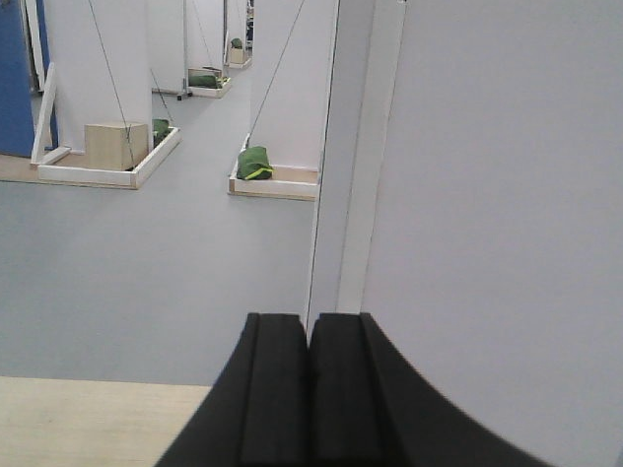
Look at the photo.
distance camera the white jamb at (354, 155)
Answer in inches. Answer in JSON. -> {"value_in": 19.8}
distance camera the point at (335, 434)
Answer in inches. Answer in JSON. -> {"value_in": 3.0}
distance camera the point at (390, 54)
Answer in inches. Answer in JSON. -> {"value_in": 18.2}
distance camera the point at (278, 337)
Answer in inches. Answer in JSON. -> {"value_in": 4.0}
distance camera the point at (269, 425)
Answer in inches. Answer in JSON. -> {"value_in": 3.0}
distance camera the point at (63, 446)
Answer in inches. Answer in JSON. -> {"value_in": 44.8}
